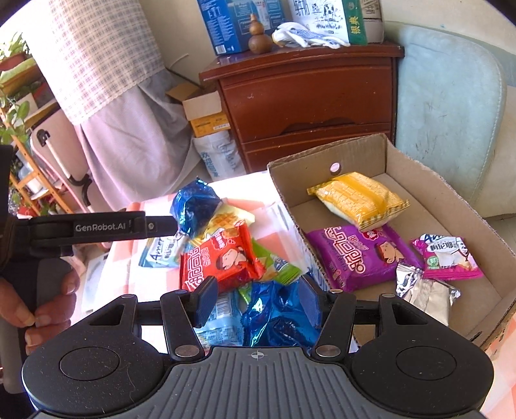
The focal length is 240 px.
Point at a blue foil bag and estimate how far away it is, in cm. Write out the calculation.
Position in the image: (196, 202)
Edges: (176, 194), (210, 219)
Size in pixels = √((210 − 176)² + (219 − 194)²) = 42 px
True size ≈ 6.4 cm
Distance = focal length × true size / size in pixels = 240 × 6.4 / 42 = 36.6 cm
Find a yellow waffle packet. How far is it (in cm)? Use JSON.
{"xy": [353, 197], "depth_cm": 24.8}
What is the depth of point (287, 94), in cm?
51.3
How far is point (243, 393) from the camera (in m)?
0.043
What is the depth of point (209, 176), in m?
0.912
